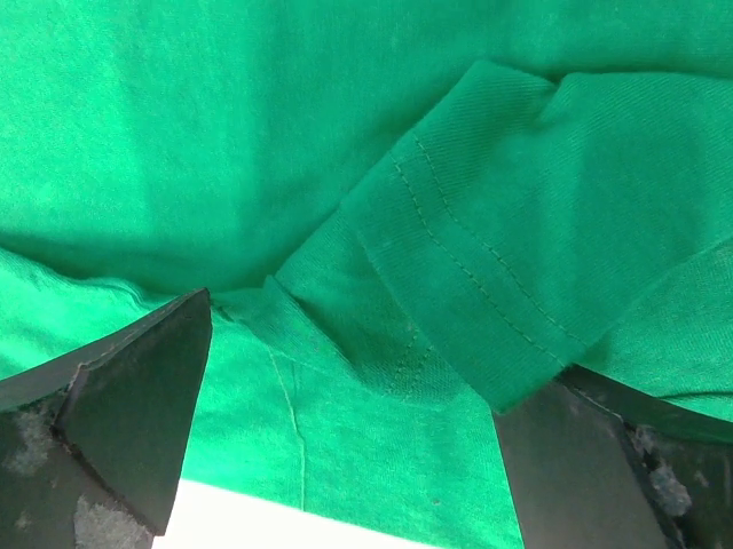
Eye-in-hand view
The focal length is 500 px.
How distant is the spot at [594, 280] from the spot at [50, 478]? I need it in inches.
4.4 in.
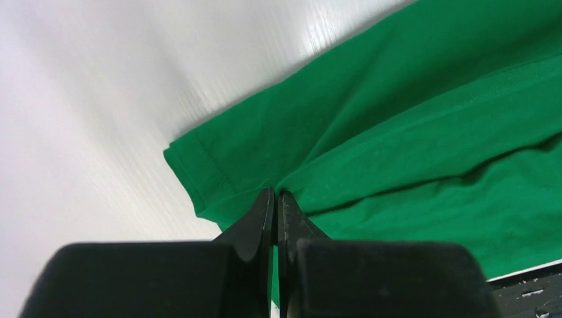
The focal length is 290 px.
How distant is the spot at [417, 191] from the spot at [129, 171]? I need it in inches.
8.8 in.
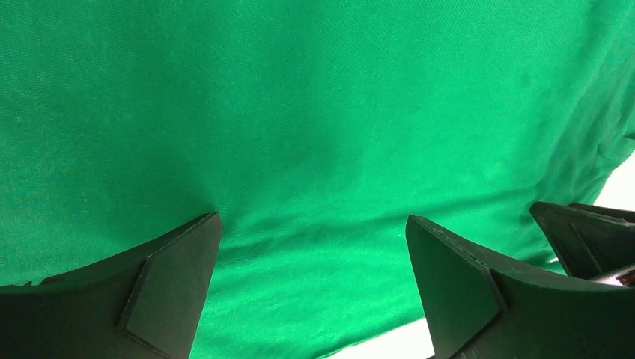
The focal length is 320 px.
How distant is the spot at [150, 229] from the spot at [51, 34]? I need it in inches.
3.0 in.
